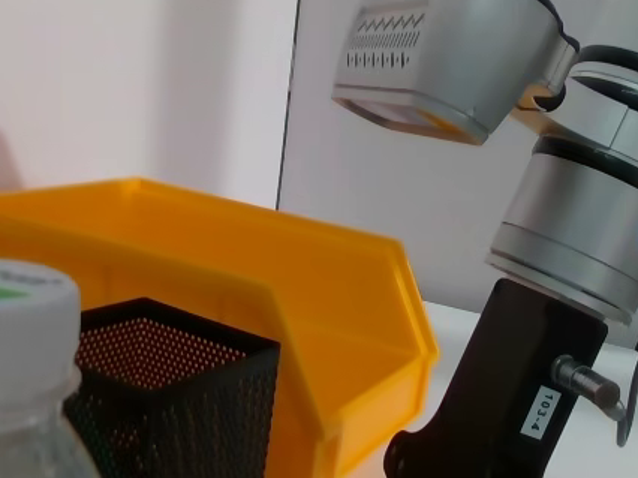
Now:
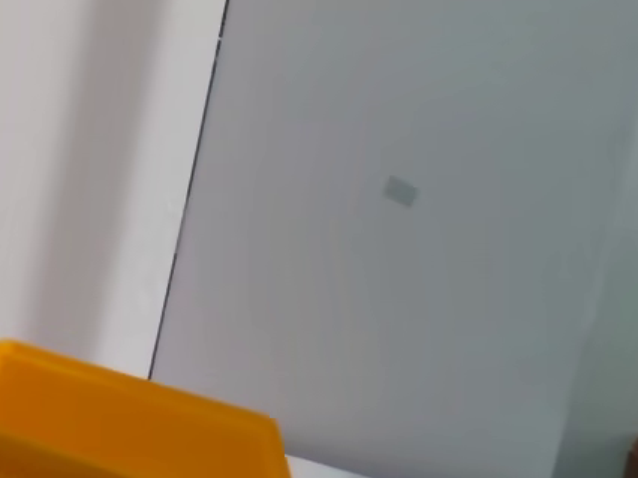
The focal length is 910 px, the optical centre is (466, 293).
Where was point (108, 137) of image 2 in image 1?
out of view
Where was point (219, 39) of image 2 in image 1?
out of view
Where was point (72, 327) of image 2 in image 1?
[197, 171]
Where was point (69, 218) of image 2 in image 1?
[182, 56]
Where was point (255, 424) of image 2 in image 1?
[382, 245]
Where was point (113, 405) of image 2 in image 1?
[241, 233]
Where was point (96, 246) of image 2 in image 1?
[211, 88]
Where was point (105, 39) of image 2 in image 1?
out of view
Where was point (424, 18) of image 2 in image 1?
out of view
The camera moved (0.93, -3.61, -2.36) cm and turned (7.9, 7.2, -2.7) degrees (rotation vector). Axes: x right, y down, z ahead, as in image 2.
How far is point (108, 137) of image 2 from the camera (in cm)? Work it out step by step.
Match in image 1: out of view, so can't triangulate
Depth ≈ 69.2 cm
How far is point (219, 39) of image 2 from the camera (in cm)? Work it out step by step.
Match in image 1: out of view, so can't triangulate
Depth ≈ 82.3 cm
